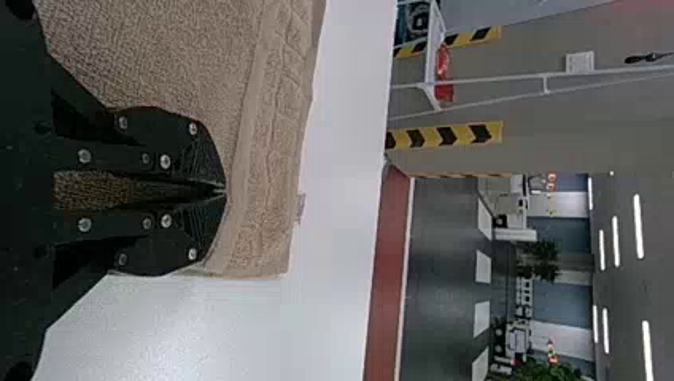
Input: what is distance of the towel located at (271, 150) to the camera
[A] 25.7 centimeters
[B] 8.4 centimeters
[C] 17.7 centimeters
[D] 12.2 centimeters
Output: A
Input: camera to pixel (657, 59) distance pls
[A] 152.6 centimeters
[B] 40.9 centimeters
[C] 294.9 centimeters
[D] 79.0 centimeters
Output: A
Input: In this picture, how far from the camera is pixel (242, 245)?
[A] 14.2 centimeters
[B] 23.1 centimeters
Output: B
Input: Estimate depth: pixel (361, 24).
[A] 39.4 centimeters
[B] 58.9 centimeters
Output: A
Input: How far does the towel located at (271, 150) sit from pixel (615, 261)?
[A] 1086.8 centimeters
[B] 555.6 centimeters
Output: A
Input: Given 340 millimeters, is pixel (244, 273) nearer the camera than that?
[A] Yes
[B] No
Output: A
